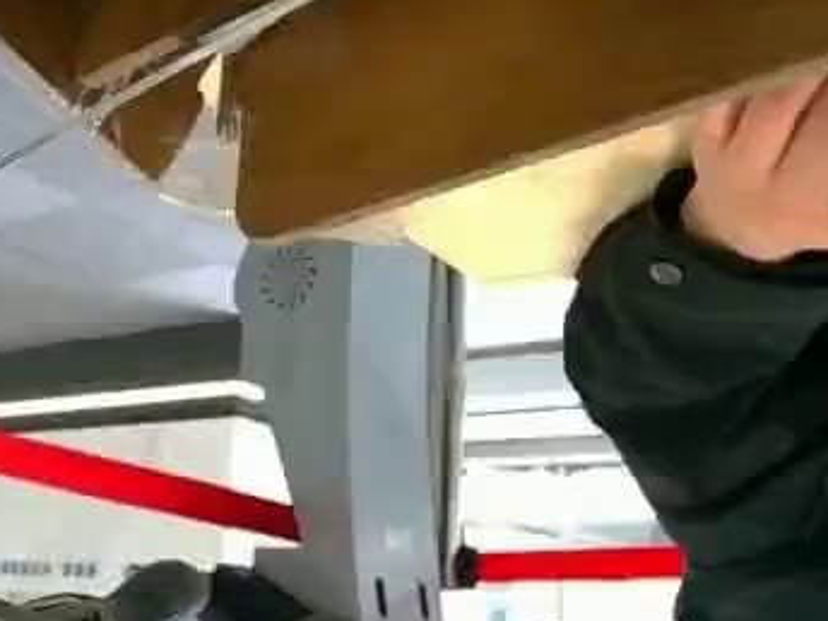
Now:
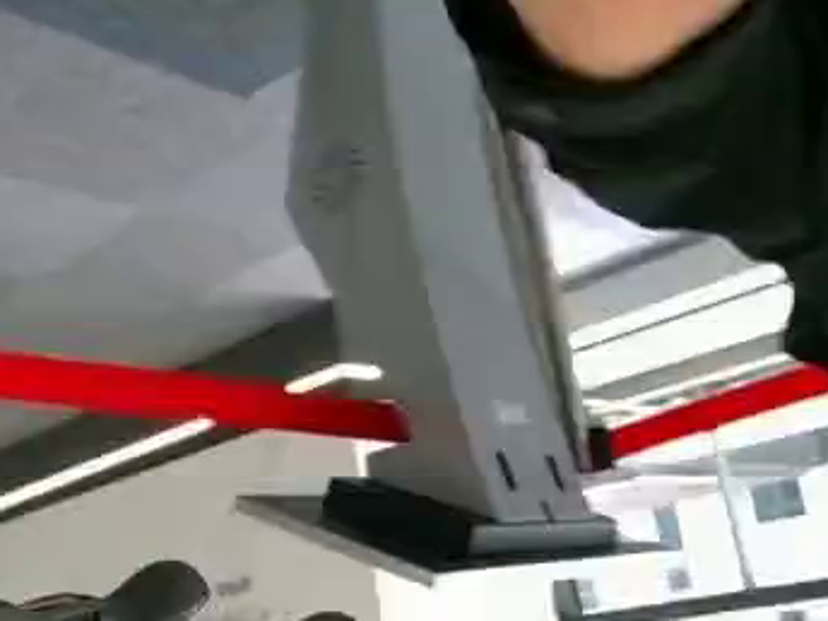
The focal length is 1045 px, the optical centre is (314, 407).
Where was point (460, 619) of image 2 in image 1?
out of view
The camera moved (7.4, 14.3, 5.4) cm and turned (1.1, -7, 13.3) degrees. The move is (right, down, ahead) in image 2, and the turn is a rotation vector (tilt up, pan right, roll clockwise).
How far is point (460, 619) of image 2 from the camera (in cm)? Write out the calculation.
Same point in image 1: out of view, so can't triangulate
Depth ≈ 375.0 cm
